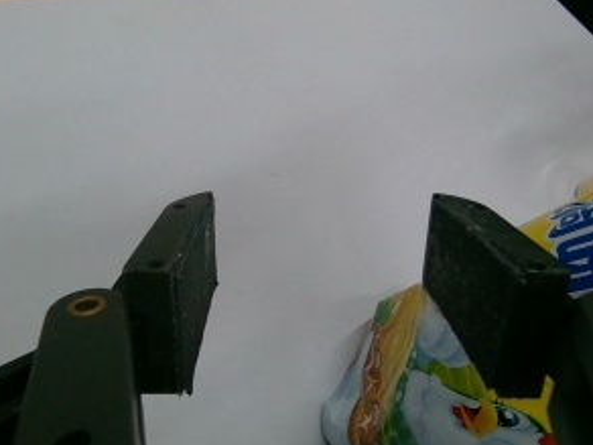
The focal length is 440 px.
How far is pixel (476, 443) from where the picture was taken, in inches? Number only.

5.2

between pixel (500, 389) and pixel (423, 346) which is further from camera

pixel (423, 346)

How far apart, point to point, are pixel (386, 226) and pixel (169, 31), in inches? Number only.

7.2

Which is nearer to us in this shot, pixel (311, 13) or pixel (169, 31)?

pixel (169, 31)

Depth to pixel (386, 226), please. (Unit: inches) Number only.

10.5

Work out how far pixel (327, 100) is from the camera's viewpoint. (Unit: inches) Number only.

11.9

